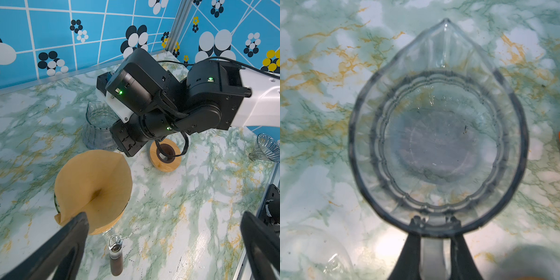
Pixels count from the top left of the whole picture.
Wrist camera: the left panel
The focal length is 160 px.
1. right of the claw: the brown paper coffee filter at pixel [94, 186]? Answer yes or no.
No.
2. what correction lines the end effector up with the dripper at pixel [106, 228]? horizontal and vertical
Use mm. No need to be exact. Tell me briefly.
Translate 67mm to the left and 97mm down.
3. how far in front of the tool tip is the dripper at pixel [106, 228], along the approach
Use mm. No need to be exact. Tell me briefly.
The dripper at pixel [106, 228]: 58mm.
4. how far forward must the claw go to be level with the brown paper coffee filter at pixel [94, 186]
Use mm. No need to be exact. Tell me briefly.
Approximately 129mm.
